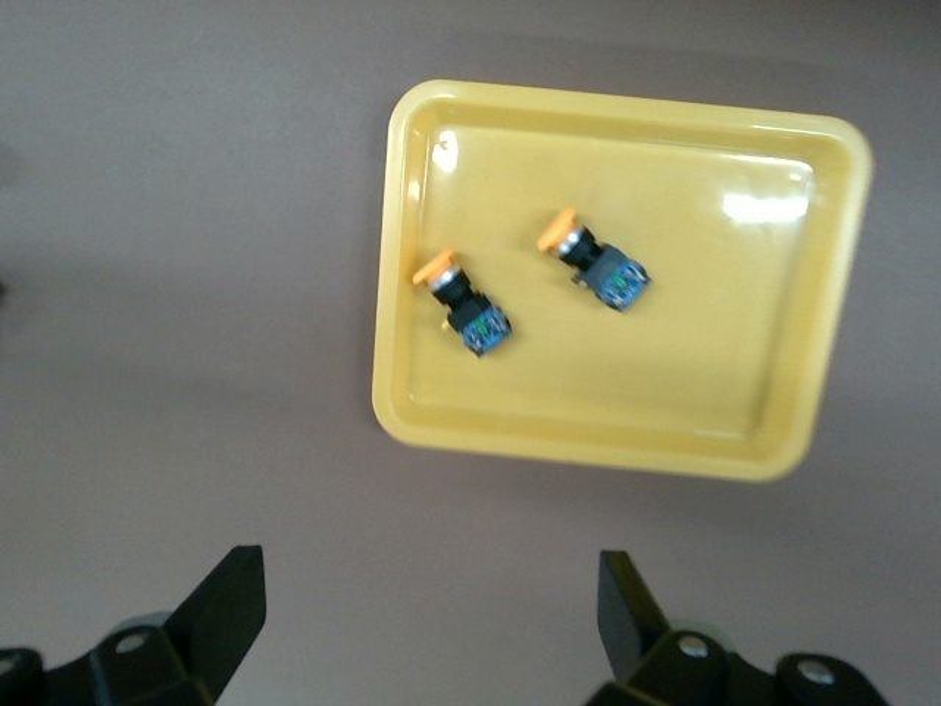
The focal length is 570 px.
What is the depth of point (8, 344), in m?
0.466
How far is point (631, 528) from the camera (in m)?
0.477
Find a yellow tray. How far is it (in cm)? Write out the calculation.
Pixel: (737, 205)
Edge pixels: (380, 257), (840, 303)
Size in the image = sqrt((840 - 380)**2 + (303 - 257)**2) = 462 px
Real size ~ 34.0 cm
Distance = focal length * real size / size in the image = 570 * 34.0 / 462 = 41.9 cm
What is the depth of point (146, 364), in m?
0.466
